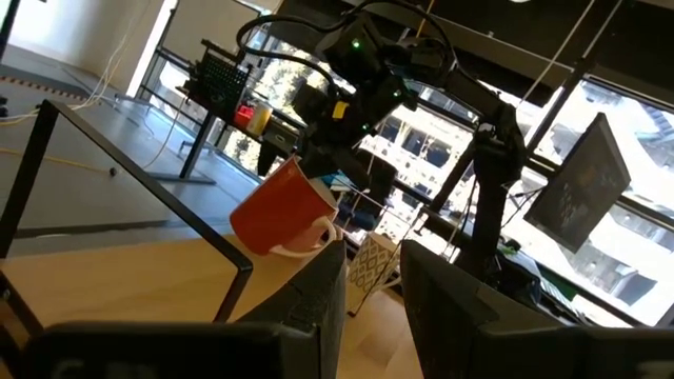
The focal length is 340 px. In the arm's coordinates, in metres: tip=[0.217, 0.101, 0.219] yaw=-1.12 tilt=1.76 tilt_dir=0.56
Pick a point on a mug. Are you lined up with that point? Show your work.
Mug: pixel (281, 208)
Where the gripper would land if it went straight down: below the picture
Gap right in the picture ≈ -0.052 m
Gap up in the picture ≈ 0.322 m
Picture right, in the arm's axes = (cos(yaw), sin(yaw)) = (cos(-1.12), sin(-1.12)) = (0.436, -0.900)
Picture up, in the arm's axes = (-sin(yaw), cos(yaw)) = (0.900, 0.436)
Move = gap right × picture right + gap up × picture up = -0.052 × (0.436, -0.900) + 0.322 × (0.900, 0.436) = (0.267, 0.187) m
Goal = tip + move = (0.217, 0.101) + (0.267, 0.187) = (0.484, 0.288) m
Length of the move = √(0.267² + 0.187²) = 0.326 m
Lined up (within 0.02 m)? 0.326 ≥ 0.02, so no
